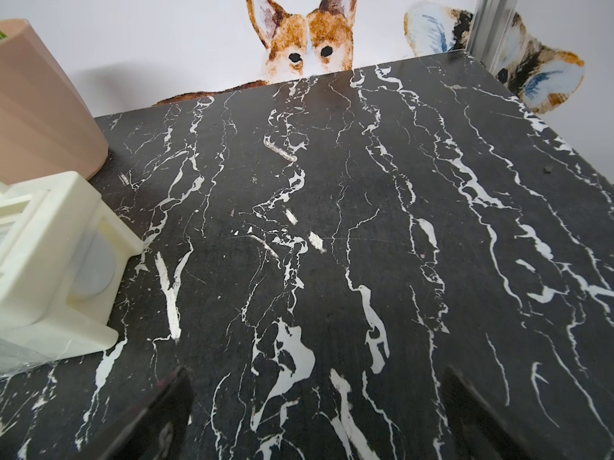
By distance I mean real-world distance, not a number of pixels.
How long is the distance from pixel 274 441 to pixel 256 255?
11.4 cm

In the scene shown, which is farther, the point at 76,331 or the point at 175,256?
the point at 175,256

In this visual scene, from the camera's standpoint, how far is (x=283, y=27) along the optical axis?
0.36 metres

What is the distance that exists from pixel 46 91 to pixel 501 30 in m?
0.52

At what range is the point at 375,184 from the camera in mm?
232

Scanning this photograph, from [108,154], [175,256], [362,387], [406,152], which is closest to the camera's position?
[362,387]

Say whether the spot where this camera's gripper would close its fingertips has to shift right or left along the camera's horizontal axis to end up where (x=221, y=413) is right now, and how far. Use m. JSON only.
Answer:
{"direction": "left", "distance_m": 0.054}

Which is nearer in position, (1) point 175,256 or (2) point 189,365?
(2) point 189,365

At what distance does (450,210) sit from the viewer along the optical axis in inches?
7.98

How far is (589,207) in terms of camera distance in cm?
18.5

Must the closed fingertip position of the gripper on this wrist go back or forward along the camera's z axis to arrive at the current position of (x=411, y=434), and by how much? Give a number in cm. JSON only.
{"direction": "forward", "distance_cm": 3.4}

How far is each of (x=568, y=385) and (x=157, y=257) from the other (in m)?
0.29

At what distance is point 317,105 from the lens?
0.33 metres

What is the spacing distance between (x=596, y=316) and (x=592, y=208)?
0.09 m

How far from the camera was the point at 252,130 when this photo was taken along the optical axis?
0.32 metres

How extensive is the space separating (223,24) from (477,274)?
414mm

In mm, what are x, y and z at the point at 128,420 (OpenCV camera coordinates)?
(-47, 47, 70)

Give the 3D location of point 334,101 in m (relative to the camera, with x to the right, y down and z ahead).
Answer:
(0.035, -0.152, 0.328)

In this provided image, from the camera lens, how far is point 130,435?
0.07 m

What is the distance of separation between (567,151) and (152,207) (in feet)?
1.28

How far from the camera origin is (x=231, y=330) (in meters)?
0.18

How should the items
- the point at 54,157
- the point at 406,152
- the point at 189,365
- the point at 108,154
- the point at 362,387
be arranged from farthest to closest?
the point at 108,154 > the point at 54,157 > the point at 406,152 > the point at 189,365 > the point at 362,387

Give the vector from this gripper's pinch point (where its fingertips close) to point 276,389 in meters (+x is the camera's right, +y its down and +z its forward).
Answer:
(-0.023, 0.035, 0.057)

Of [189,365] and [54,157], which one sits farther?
[54,157]

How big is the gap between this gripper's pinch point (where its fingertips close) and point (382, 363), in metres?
0.07

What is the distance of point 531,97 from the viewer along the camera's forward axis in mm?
313

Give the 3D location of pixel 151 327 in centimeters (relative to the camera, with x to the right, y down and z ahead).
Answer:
(-11.1, 6.5, 18.9)
